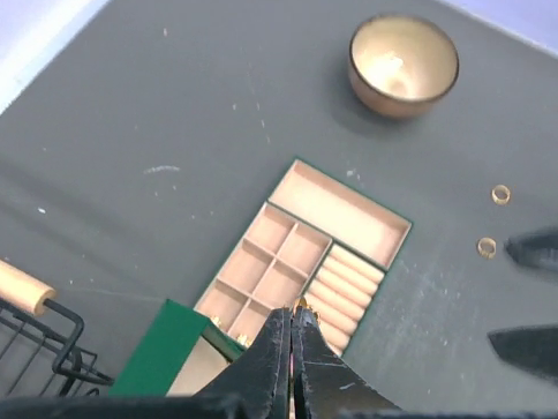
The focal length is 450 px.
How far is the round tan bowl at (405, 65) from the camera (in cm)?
54.5
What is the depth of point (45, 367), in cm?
42.7
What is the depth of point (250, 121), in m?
0.55
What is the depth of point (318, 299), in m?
0.46
